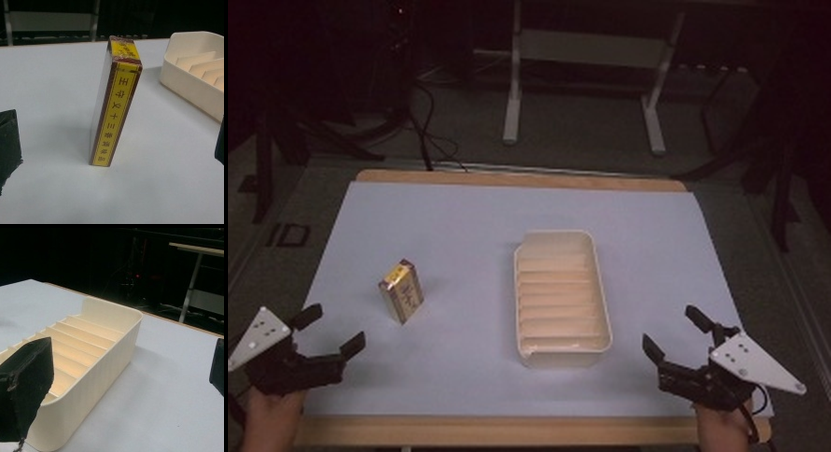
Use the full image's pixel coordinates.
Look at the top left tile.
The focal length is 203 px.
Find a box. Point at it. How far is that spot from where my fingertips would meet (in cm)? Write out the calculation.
Where the fingertips would meet: pixel (116, 125), depth ≈ 11.4 cm
Box: pixel (115, 100), depth ≈ 16.9 cm
Ahead = object depth − fingertip depth = 16.9 − 11.4 = 5.5 cm
Right of the fingertips ≈ 0.4 cm
Down from the fingertips ≈ -1.7 cm
Total distance = √(ahead² + right² + down²) = √(5.5² + 0.4² + (-1.7)²) = 5.8 cm
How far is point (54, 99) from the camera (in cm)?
30.8
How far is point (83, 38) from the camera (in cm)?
233.6
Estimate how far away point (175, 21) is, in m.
1.316
